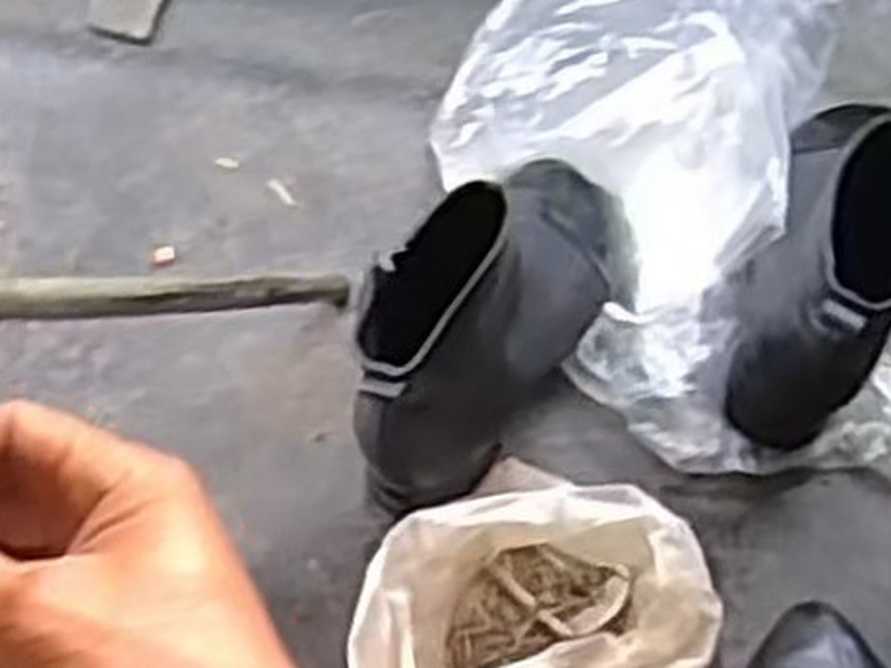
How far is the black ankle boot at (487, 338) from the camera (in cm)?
74.5
